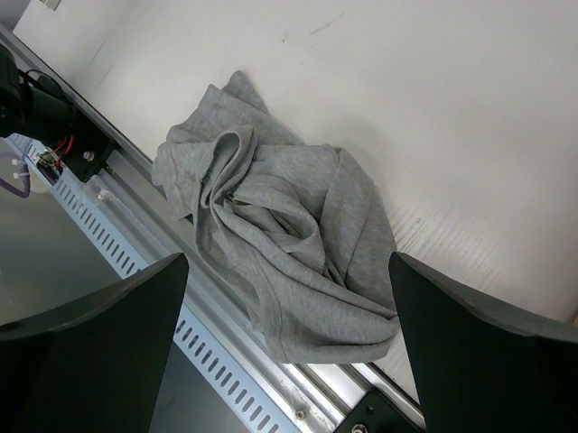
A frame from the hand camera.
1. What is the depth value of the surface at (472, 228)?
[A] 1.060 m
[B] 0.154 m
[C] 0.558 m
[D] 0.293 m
[D] 0.293 m
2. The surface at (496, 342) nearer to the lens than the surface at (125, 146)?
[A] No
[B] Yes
[B] Yes
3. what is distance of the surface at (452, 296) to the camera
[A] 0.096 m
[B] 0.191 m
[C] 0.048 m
[A] 0.096 m
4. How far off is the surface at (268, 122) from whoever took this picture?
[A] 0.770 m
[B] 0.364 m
[B] 0.364 m
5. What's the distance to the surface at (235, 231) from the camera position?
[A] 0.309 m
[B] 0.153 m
[A] 0.309 m
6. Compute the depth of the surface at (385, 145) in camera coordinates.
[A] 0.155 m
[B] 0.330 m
[B] 0.330 m
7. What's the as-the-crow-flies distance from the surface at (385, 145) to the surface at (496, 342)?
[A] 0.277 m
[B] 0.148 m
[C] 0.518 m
[A] 0.277 m
